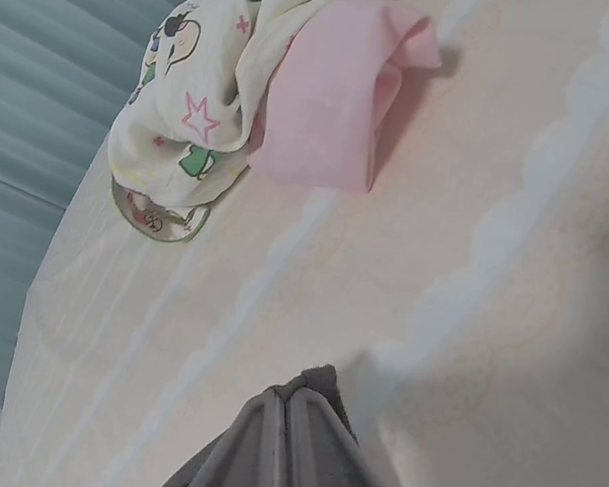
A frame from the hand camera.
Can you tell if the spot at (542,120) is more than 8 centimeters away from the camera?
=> yep
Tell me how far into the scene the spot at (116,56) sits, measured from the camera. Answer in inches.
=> The depth is 45.6 inches.
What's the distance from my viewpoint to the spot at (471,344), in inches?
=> It's about 3.7 inches away.
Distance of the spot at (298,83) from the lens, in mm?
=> About 144 millimeters from the camera.
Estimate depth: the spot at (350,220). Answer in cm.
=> The spot at (350,220) sits about 14.3 centimeters away.
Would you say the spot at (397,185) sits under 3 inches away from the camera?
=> nope
